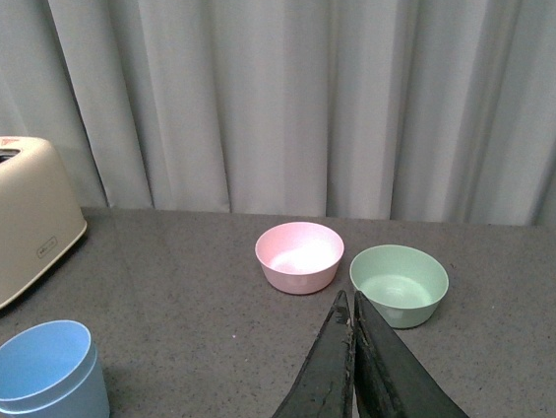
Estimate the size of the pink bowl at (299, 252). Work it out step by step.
True size ≈ 11.5 cm
Edges: (257, 258), (340, 258)
Size in the image = 340 − 257 = 83 px
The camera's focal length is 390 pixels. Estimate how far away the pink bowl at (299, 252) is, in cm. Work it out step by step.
Distance = focal length × true size / size in the image = 390 × 11.5 / 83 = 54.0 cm
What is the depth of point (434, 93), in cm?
60.7
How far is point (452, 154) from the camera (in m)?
0.634
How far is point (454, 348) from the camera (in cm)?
44.1
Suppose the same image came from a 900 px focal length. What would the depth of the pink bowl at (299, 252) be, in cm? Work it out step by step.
Distance = focal length × true size / size in the image = 900 × 11.5 / 83 = 124.7 cm
